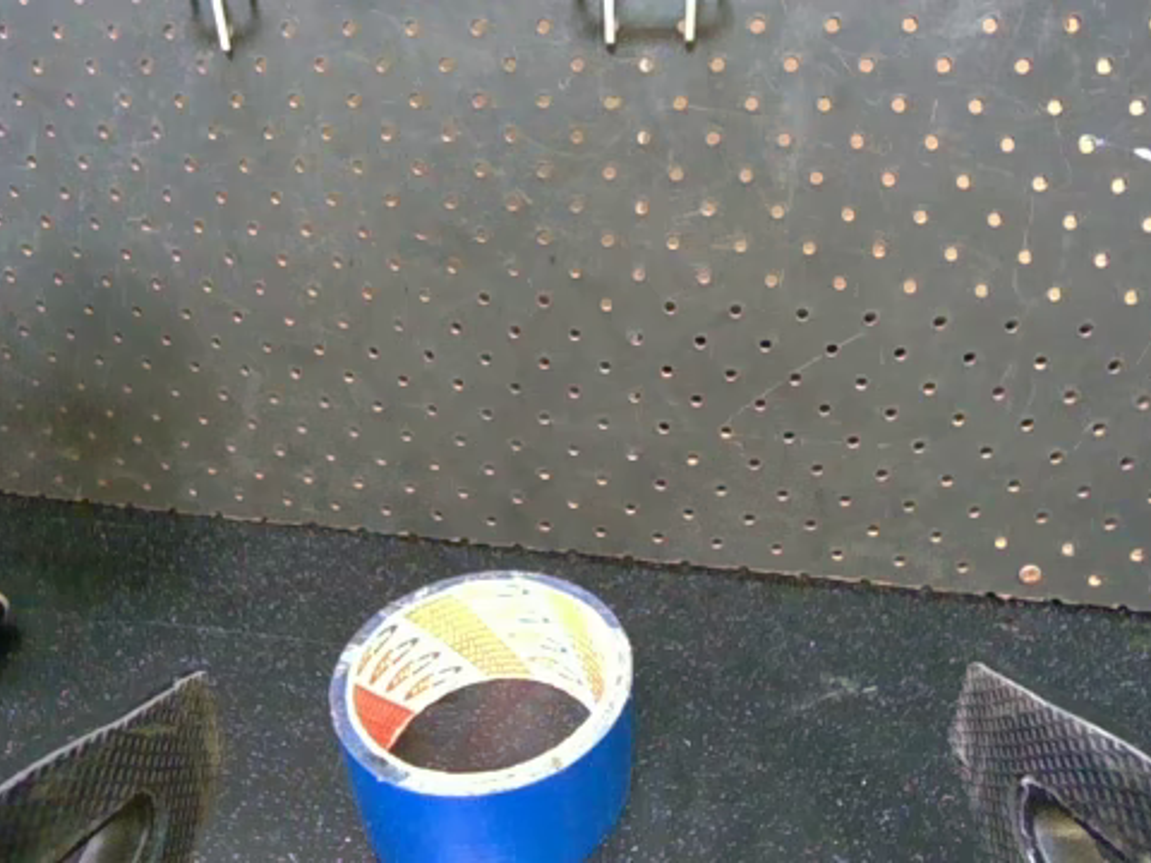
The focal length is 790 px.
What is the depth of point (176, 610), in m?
0.336
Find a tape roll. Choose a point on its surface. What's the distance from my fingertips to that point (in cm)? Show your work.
Where the fingertips would meet: at (590, 680), depth ≈ 9.9 cm
Tape roll: at (487, 626), depth ≈ 28.1 cm
Forward = object depth - fingertip depth = 28.1 - 9.9 = 18.2 cm
Right of the fingertips ≈ -3.6 cm
Down from the fingertips ≈ 3.7 cm
Straight-line distance = √(forward² + right² + down²) = √(18.2² + (-3.6)² + 3.7²) = 18.9 cm
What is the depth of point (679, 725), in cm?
28.0
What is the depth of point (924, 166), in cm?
27.4
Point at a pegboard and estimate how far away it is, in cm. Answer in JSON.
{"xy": [850, 296], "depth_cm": 29.5}
